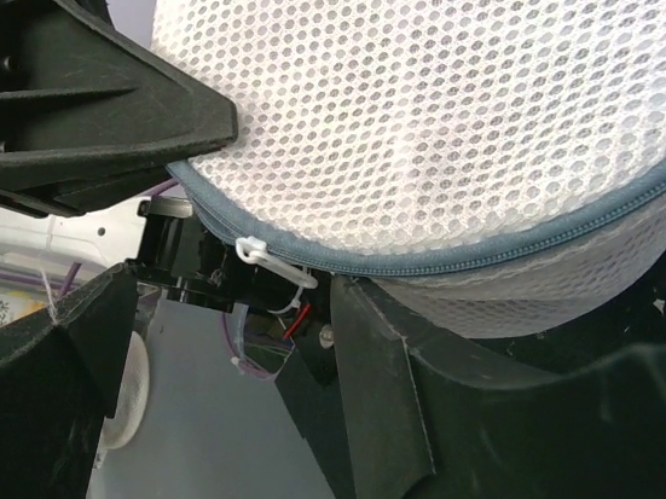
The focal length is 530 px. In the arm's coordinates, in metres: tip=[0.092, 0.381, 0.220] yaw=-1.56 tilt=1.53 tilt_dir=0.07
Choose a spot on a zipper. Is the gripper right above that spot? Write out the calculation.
Zipper: at (225, 232)
Where the gripper would land: (612, 386)
Gap right in the image ~ 0.001 m
Gap up in the image ~ 0.013 m
Image right, in the arm's axes = (cos(yaw), sin(yaw)) = (cos(-1.56), sin(-1.56)) = (0.011, -1.000)
Image up, in the arm's axes = (-sin(yaw), cos(yaw)) = (1.000, 0.011)
Move = gap right * image right + gap up * image up = 0.001 * (0.011, -1.000) + 0.013 * (1.000, 0.011) = (0.013, -0.001) m
Goal = tip + move = (0.092, 0.381) + (0.013, -0.001) = (0.105, 0.380) m
Distance to move = sqrt(0.013**2 + (-0.001)**2) = 0.013 m
Lined up (within 0.02 m)? 0.013 < 0.02, so yes
